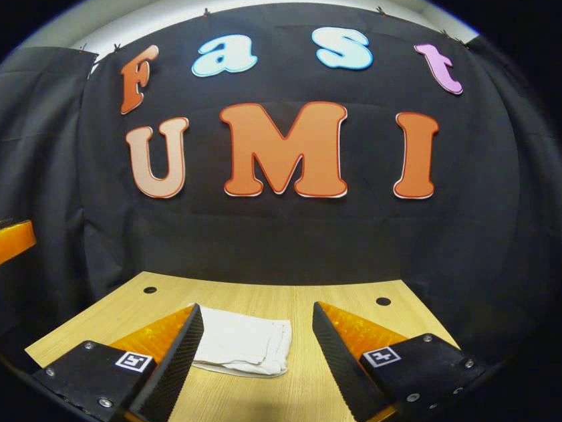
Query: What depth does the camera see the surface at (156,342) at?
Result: Along the camera's viewing axis, the surface at (156,342) is 3.1 inches out.
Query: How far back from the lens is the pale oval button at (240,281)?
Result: I can't see the pale oval button here.
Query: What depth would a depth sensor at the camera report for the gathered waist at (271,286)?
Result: I can't spot any gathered waist.
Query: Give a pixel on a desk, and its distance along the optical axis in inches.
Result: (331,294), 25.8 inches
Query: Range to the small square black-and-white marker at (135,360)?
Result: The small square black-and-white marker at (135,360) is at a depth of 2.1 inches.
